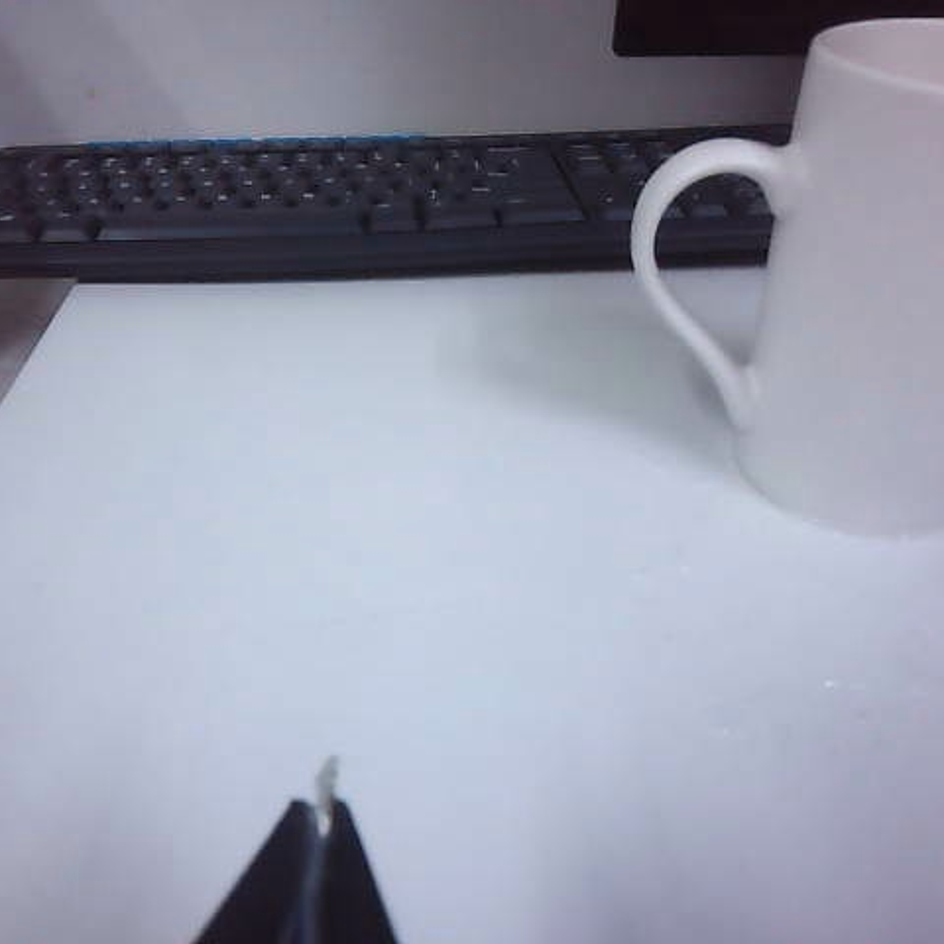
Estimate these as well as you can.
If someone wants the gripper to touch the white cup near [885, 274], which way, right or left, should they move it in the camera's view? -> Right.
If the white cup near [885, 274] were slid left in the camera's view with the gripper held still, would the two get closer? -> Yes.
